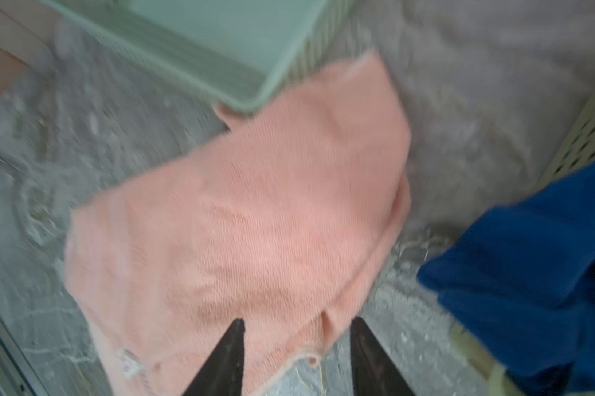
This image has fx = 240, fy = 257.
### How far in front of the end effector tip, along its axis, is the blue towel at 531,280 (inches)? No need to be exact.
2 in from the fingertips.

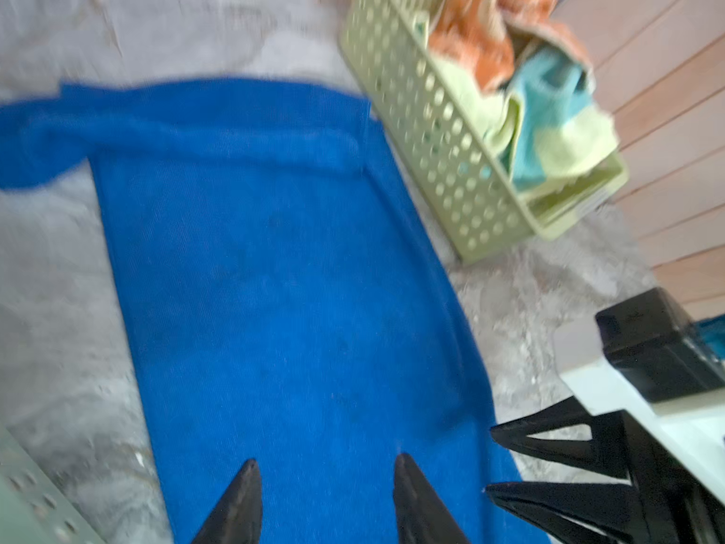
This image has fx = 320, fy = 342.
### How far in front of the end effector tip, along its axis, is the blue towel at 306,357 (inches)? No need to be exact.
5 in from the fingertips.

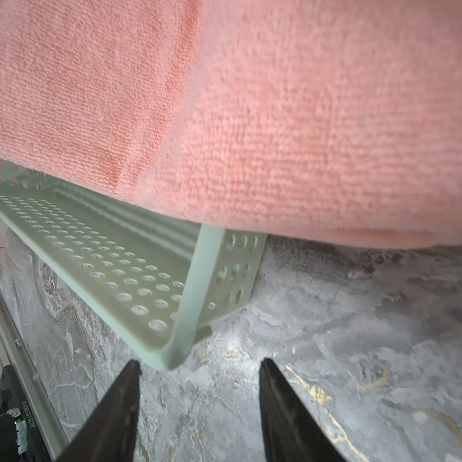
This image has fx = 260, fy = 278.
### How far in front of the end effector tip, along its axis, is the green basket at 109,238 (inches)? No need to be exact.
5 in from the fingertips.

